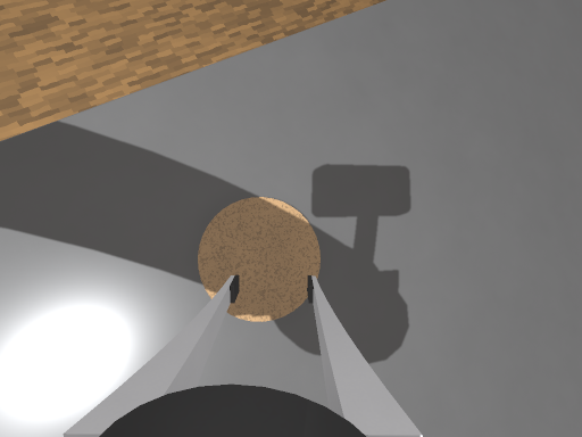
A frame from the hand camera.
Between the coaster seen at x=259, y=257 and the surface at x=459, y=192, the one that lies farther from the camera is the surface at x=459, y=192.
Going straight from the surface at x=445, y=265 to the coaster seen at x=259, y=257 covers 167 millimetres.
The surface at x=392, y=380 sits 218 millimetres from the camera.
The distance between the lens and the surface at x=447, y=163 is 275 millimetres.
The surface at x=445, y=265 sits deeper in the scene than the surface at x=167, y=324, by 66 millimetres.
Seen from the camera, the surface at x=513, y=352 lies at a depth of 252 millimetres.
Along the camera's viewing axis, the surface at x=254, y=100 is 233 millimetres out.
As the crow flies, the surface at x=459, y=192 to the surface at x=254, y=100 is 210 millimetres.
